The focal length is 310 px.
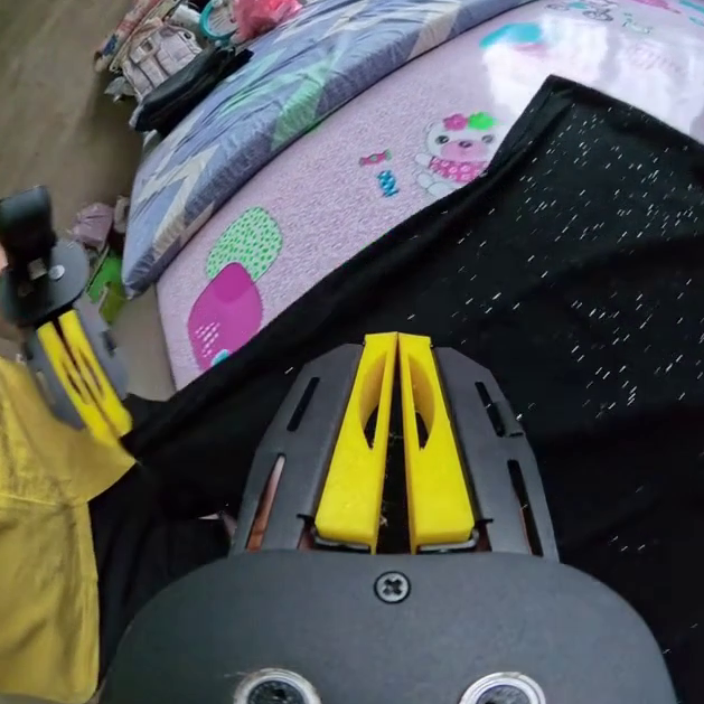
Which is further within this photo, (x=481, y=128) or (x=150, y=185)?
(x=150, y=185)

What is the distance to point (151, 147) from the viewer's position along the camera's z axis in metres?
0.71

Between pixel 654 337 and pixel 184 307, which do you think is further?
pixel 184 307

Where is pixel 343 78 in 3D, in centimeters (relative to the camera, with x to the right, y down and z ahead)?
(-2.4, -38.7, 34.6)

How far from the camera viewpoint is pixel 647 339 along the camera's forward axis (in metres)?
0.15

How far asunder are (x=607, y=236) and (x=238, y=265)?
378 mm

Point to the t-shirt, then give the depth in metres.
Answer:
(631,298), 0.156 metres

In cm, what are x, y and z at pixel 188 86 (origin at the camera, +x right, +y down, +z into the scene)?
(-44.8, -67.2, 57.9)

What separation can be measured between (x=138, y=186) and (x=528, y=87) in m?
0.81

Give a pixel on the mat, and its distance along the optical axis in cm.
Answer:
[317, 208], 32.9 cm

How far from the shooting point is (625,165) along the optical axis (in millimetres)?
173

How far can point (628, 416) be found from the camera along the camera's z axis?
142 mm

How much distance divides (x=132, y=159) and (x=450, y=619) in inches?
115.29

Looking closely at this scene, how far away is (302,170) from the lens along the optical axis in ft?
1.20

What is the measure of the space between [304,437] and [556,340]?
0.17m

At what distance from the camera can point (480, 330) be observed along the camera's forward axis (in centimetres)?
19.9

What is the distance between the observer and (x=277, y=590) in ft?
0.15

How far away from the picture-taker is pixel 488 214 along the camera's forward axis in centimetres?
22.0

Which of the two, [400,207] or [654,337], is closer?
[654,337]
